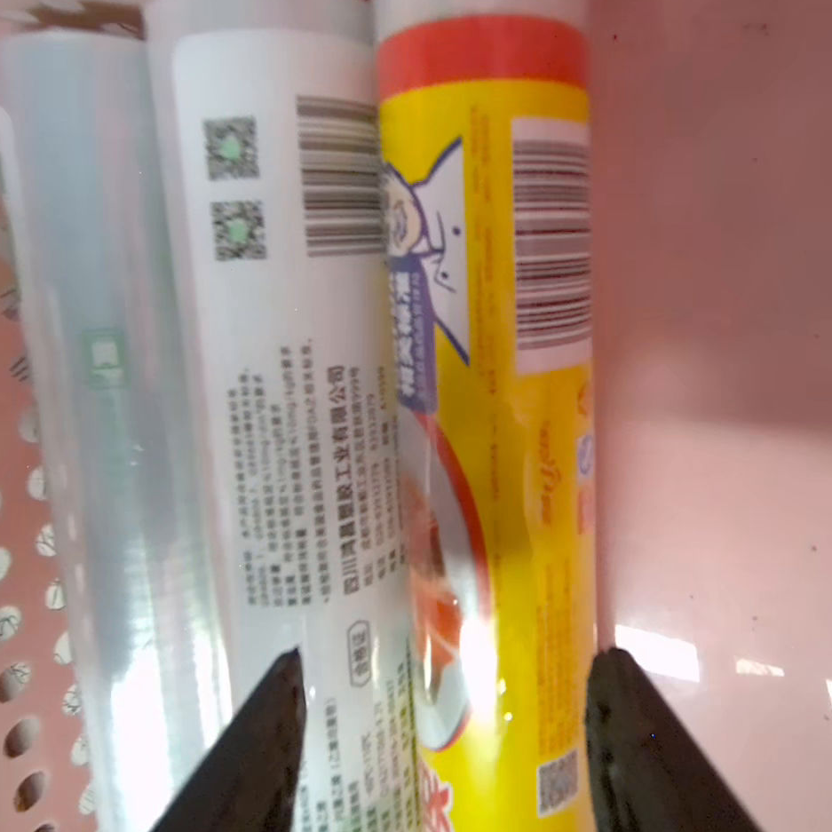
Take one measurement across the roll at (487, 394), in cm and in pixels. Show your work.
Real span ≈ 3.6 cm
Edges: (399, 396), (591, 392)
Span in the image = √((591 − 399)² + (396 − 392)²) = 192 px
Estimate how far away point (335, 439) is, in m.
0.117
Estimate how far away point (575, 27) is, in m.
0.101
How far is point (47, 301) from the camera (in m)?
0.130
